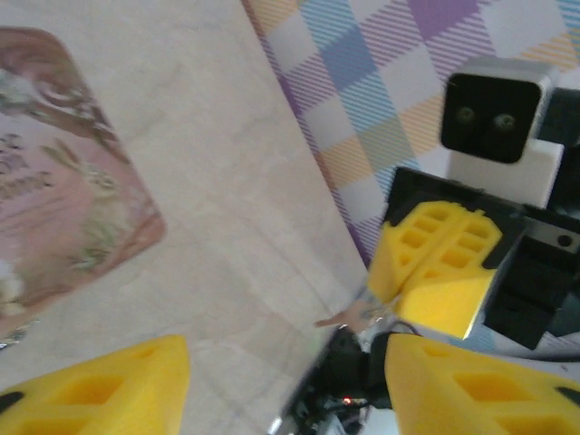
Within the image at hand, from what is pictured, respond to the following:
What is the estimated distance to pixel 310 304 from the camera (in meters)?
0.552

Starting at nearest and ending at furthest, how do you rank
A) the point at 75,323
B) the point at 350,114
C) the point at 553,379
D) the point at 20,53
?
the point at 553,379 < the point at 20,53 < the point at 75,323 < the point at 350,114

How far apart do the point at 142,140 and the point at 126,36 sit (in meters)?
0.139

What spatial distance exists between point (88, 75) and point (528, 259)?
1.379 feet

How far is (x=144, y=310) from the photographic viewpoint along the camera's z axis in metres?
0.345

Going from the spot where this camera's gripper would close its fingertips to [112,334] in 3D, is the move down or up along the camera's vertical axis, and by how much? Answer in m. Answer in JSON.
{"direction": "down", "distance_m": 0.069}

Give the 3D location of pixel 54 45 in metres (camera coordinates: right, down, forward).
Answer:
(-0.171, -0.129, 0.261)

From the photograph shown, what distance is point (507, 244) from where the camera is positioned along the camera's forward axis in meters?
0.150

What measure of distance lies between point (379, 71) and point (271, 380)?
0.554m

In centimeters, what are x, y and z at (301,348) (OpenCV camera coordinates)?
(2.3, 18.4, 50.5)

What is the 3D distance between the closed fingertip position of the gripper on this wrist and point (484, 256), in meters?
0.098

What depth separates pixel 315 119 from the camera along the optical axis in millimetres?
744

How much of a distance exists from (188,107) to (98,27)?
131 millimetres

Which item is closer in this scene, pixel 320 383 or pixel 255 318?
pixel 255 318

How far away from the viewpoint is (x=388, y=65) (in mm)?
644

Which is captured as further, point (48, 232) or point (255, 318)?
point (255, 318)

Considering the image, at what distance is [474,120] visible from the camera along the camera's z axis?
0.171 metres

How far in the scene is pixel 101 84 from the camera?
0.381 metres

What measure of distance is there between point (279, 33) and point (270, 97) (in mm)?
172

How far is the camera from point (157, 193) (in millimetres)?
396

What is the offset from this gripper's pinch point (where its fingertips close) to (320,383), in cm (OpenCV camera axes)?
(4.9, 19.8, 40.8)

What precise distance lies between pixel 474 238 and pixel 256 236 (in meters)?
0.371

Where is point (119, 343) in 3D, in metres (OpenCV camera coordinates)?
(-0.149, 0.113, 0.317)

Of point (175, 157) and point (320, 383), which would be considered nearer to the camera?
point (175, 157)

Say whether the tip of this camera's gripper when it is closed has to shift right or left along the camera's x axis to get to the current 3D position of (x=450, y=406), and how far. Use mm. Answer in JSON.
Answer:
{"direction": "right", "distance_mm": 27}

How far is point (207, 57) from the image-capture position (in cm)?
53.8

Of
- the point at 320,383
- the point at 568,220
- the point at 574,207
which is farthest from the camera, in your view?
the point at 320,383
